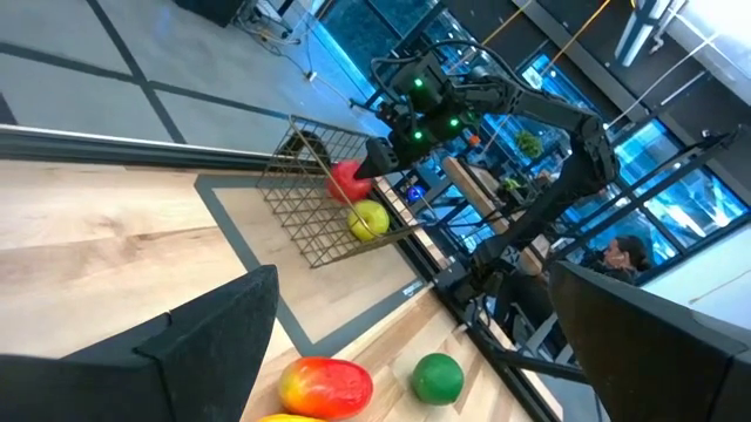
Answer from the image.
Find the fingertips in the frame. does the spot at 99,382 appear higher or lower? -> lower
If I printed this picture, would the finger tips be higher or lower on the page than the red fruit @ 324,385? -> higher
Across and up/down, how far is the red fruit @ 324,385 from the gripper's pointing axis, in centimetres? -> left 6.3 and down 21.9
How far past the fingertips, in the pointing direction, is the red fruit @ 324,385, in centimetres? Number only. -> 18.6
